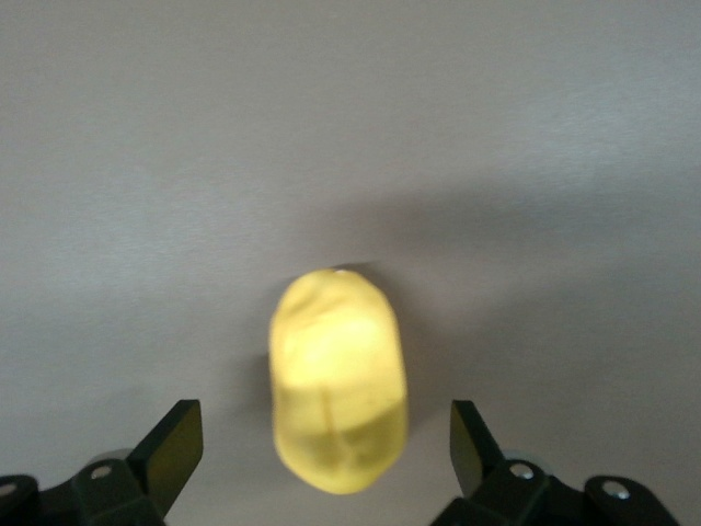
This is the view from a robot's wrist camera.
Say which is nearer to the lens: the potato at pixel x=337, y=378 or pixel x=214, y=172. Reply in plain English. The potato at pixel x=337, y=378, it seems.
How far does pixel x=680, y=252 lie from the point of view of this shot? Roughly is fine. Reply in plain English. Its depth is about 191 mm.
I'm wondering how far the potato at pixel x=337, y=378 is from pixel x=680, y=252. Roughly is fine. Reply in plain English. 165 mm or so.
